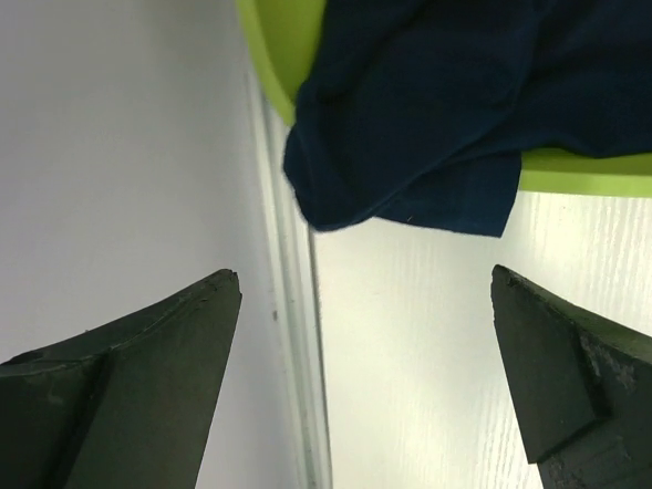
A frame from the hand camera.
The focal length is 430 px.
Input: From the fingertips, how far forward (along the gripper axis) is the navy cloth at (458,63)? No need to be exact. Write numbers in words.
Output: Nine centimetres.
Input: Does reaching the navy cloth mean moving the hand left or right?
Output: Right.
